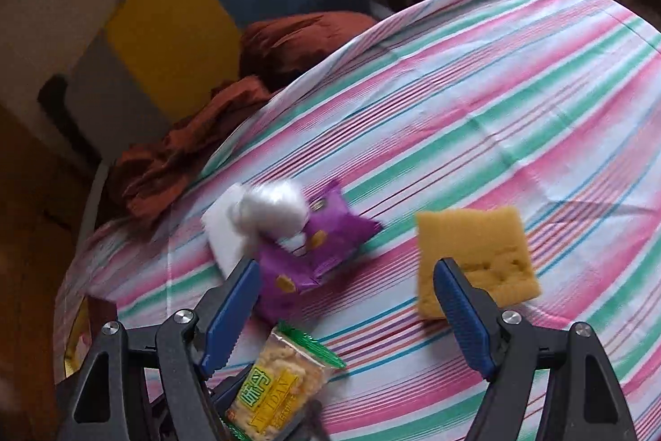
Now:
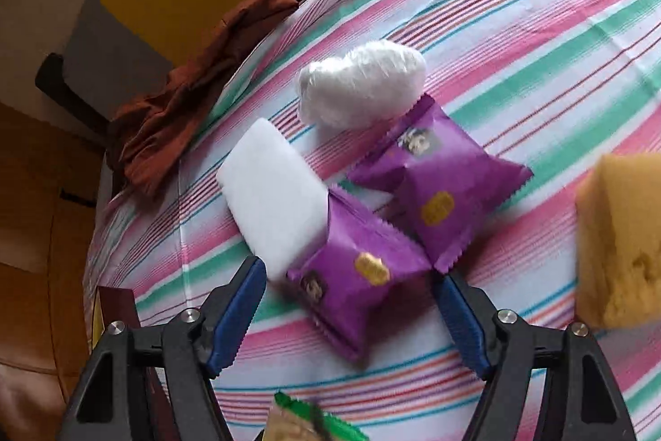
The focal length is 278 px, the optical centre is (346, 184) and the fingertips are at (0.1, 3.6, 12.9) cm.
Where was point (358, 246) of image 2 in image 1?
[278, 271]
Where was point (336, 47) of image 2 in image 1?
[289, 138]
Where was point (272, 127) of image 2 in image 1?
[242, 190]
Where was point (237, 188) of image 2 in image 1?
[216, 229]
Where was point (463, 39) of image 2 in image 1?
[368, 139]
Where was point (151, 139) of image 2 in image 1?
[151, 184]
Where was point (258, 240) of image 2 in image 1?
[226, 261]
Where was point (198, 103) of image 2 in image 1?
[191, 163]
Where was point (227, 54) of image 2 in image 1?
[215, 132]
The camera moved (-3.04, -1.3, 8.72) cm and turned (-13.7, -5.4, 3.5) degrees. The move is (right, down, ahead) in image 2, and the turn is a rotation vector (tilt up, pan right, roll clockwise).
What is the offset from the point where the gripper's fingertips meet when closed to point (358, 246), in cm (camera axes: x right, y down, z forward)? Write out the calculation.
Match in image 1: (278, 271)
Lens distortion: too large to triangulate
Depth: about 10.5 cm
Right of the camera = (x - centre x) * depth / focal length = (358 - 346) * 10.5 / 278 = 0.5 cm
Down from the camera = (y - centre y) * depth / focal length = (246 - 184) * 10.5 / 278 = 2.3 cm
Offset = (right, down, depth) - fingertips = (0.5, 2.3, 10.5) - (0.1, 3.6, 12.9) = (0.4, -1.3, -2.4) cm
Would the fingertips close on that exact spot? no
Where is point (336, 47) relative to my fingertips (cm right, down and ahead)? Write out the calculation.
Match in image 1: (289, 138)
Lens distortion: small
With the camera's turn undone = (289, 138) rotated by (13.7, 5.4, -3.5) degrees = (308, 70)
Disparity in x = 308 - 336 = -28 px
Pixels from centre = 308 - 346 = -38 px
Depth = (focal length * move right - pixels from centre * move ahead) / disparity = (278 * (-3.04) - (-38) * 8.72) / (-28) = (-845.12 - (-331.36)) / (-28) = -513.76 / (-28) = 18.3 cm
Right of the camera: about -0.7 cm
Down from the camera: about -9.8 cm
Offset = (right, down, depth) - fingertips = (-0.7, -9.8, 18.3) - (0.1, 3.6, 12.9) = (-0.8, -13.4, 5.4) cm
Would the fingertips close on that exact spot? no
